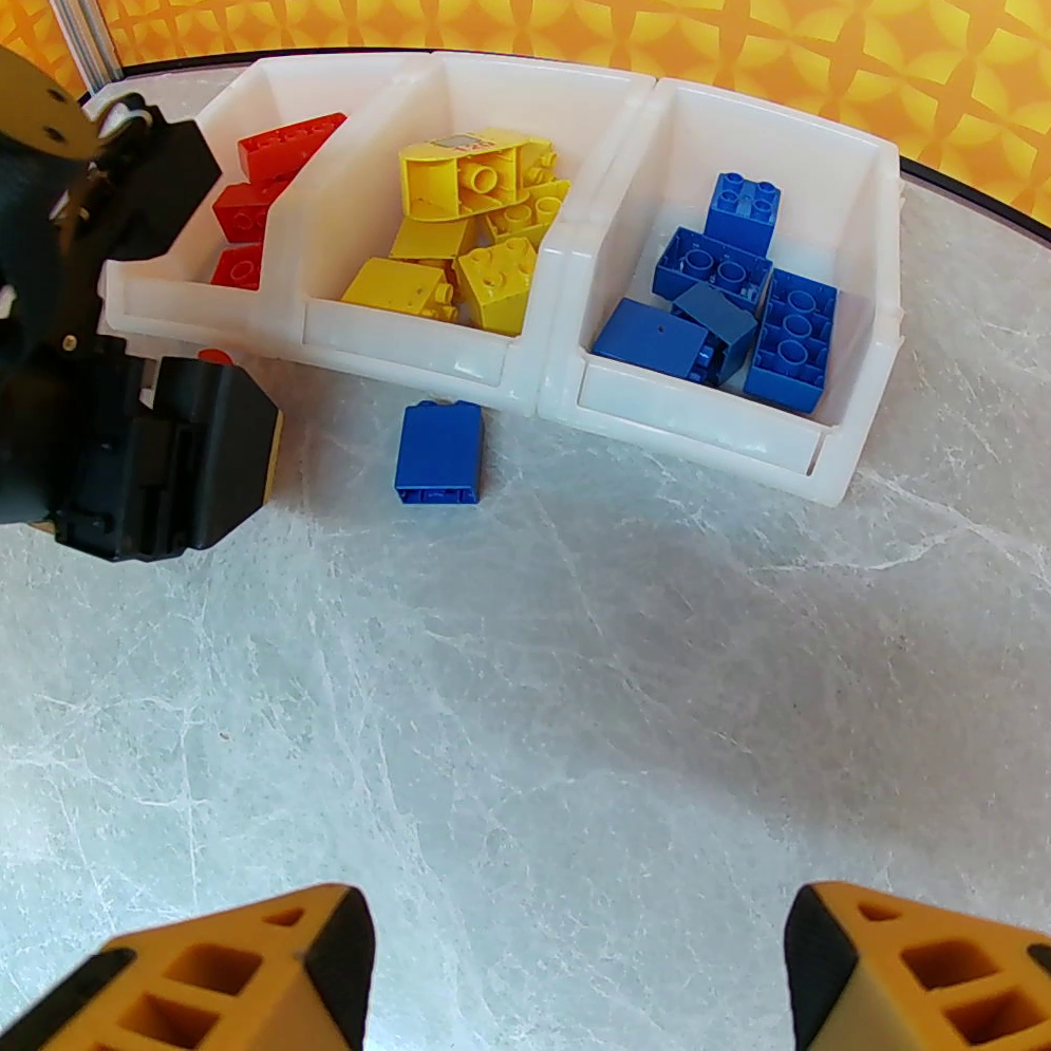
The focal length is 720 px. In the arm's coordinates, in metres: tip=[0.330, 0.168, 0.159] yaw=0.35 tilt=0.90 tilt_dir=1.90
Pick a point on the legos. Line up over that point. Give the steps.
Legos: pixel (498, 286)
Going straight down, the gripper lands at: (559, 871)
Error right in the image: about -0.024 m
Error up in the image: about 0.215 m
Image right, in the arm's axes = (cos(yaw), sin(yaw)) = (cos(0.35), sin(0.35)) = (0.939, 0.343)
Image up, in the arm's axes = (-sin(yaw), cos(yaw)) = (-0.343, 0.939)
Move = error right * image right + error up * image up = -0.024 * (0.939, 0.343) + 0.215 * (-0.343, 0.939) = (-0.096, 0.194) m
New position = tip + move = (0.330, 0.168) + (-0.096, 0.194) = (0.234, 0.362) m
Length of the move = sqrt((-0.096)^2 + 0.194^2) = 0.216 m
Already lined up (within 0.02 m)? 0.216 >= 0.02, so no
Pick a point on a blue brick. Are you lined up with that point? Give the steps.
Blue brick: pixel (438, 452)
Going straight down, the gripper lands at: (559, 871)
Error right in the image: about -0.046 m
Error up in the image: about 0.156 m
Image right, in the arm's axes = (cos(yaw), sin(yaw)) = (cos(0.35), sin(0.35)) = (0.939, 0.343)
Image up, in the arm's axes = (-sin(yaw), cos(yaw)) = (-0.343, 0.939)
Move = error right * image right + error up * image up = -0.046 * (0.939, 0.343) + 0.156 * (-0.343, 0.939) = (-0.097, 0.131) m
New position = tip + move = (0.330, 0.168) + (-0.097, 0.131) = (0.233, 0.299) m
Length of the move = sqrt((-0.097)^2 + 0.131^2) = 0.163 m
Lined up (within 0.02 m)? 0.163 >= 0.02, so no
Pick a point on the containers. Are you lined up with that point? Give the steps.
Containers: pixel (693, 418)
Going straight down, the gripper lands at: (559, 871)
Error right in the image: about 0.049 m
Error up in the image: about 0.154 m
Image right, in the arm's axes = (cos(yaw), sin(yaw)) = (cos(0.35), sin(0.35)) = (0.939, 0.343)
Image up, in the arm's axes = (-sin(yaw), cos(yaw)) = (-0.343, 0.939)
Move = error right * image right + error up * image up = 0.049 * (0.939, 0.343) + 0.154 * (-0.343, 0.939) = (-0.007, 0.161) m
New position = tip + move = (0.330, 0.168) + (-0.007, 0.161) = (0.323, 0.329) m
Length of the move = sqrt((-0.007)^2 + 0.161^2) = 0.161 m
Lined up (within 0.02 m)? 0.161 >= 0.02, so no
